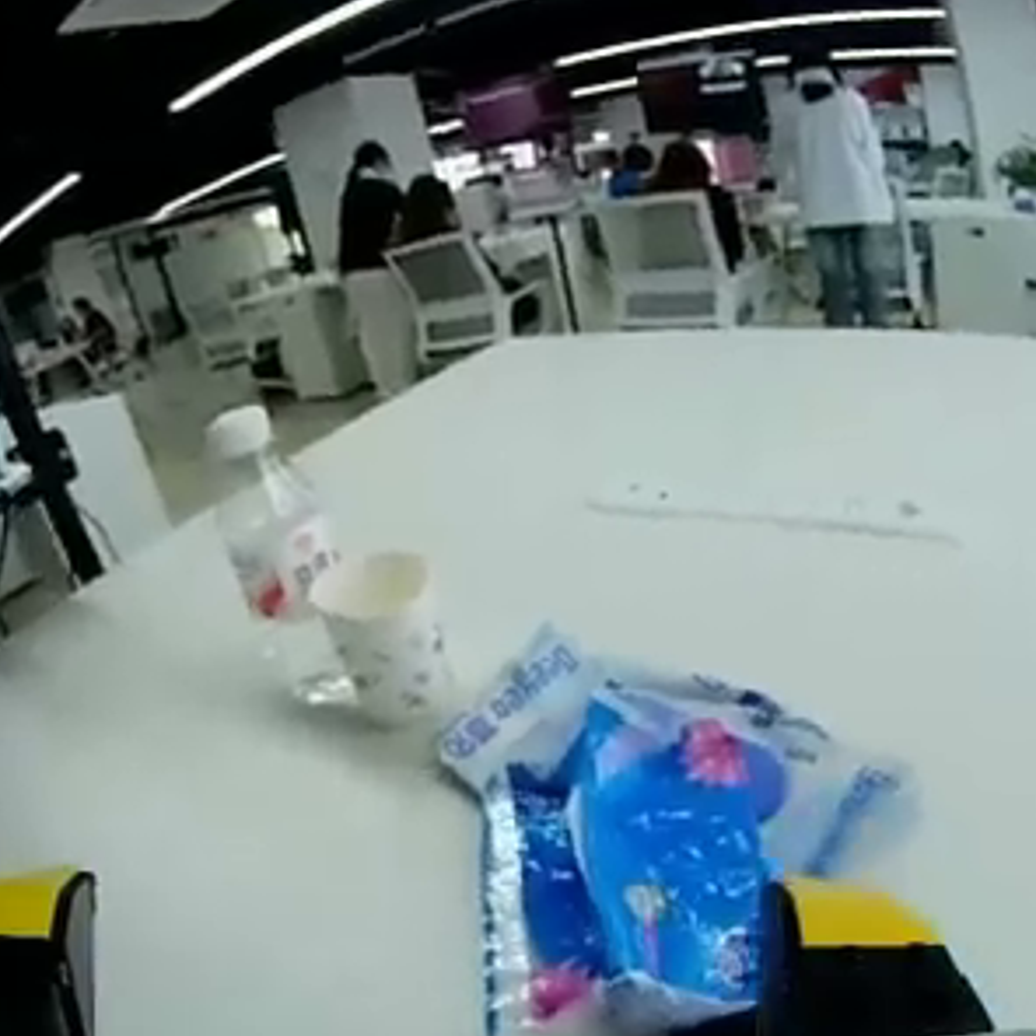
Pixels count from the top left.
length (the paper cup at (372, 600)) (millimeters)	93
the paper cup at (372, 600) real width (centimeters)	5.2
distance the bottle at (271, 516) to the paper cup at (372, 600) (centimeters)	7.1
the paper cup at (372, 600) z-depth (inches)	15.4
